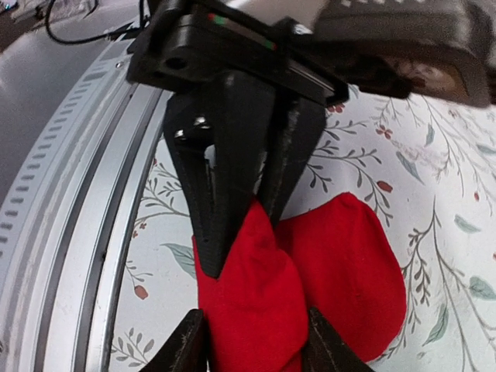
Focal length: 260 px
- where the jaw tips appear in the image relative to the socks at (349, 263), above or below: Below.
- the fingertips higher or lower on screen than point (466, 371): Higher.
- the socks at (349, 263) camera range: 0.111 m.
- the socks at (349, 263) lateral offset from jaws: Right 0.044 m.
